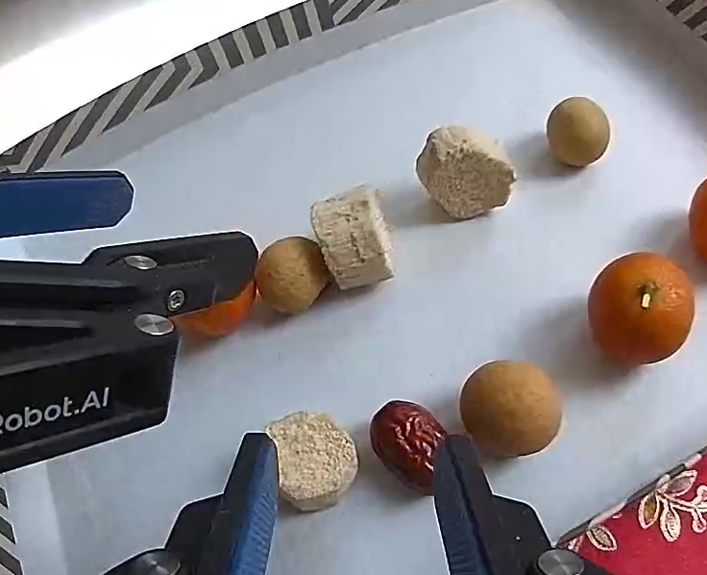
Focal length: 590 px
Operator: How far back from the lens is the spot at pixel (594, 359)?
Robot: 17.2 cm.
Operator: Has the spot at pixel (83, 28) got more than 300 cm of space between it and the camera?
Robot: Nope.
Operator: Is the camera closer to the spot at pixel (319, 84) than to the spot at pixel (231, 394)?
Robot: Nope.
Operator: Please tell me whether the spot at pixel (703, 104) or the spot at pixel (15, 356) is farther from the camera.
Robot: The spot at pixel (703, 104).
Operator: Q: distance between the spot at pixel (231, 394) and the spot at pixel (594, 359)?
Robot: 11.6 cm.
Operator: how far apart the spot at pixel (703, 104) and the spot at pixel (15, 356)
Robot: 25.8 cm.
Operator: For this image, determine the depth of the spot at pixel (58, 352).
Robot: 8.0 cm.
